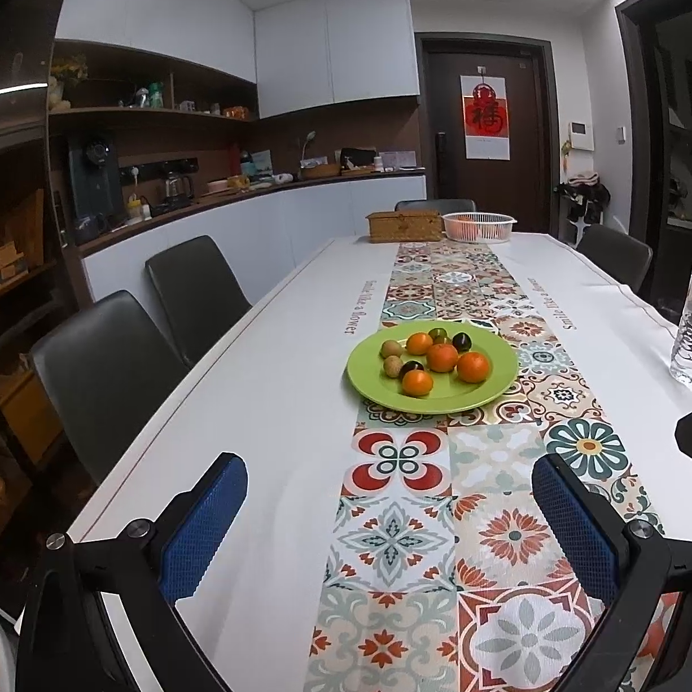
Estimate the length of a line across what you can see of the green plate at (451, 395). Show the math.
Physical size ≈ 21.5 cm
Edges: (346, 367), (517, 367)
Size in the image = 517 − 346 = 171 px
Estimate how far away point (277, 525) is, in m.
0.26
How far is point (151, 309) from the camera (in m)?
0.91
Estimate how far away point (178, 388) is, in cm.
45.4
